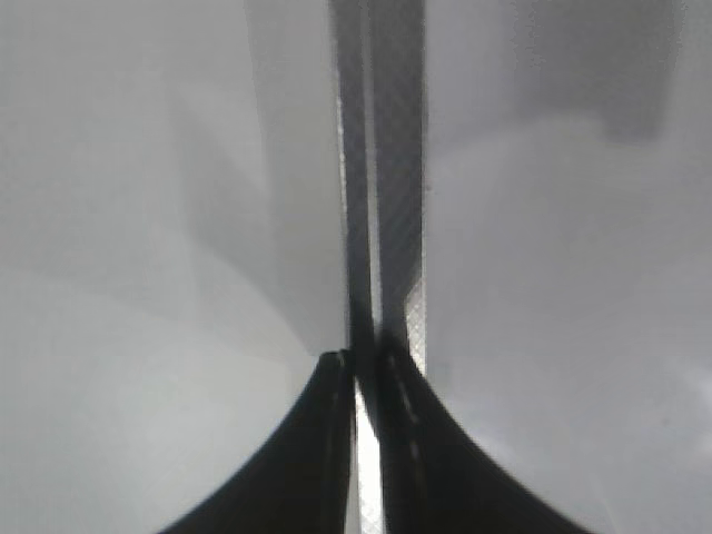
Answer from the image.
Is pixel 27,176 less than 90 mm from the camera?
No.
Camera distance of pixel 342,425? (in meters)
0.092
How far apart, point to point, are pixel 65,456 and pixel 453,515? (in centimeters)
13.2
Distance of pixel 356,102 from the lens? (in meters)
0.115
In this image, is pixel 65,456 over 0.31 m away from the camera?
No.
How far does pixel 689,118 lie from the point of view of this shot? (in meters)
0.125
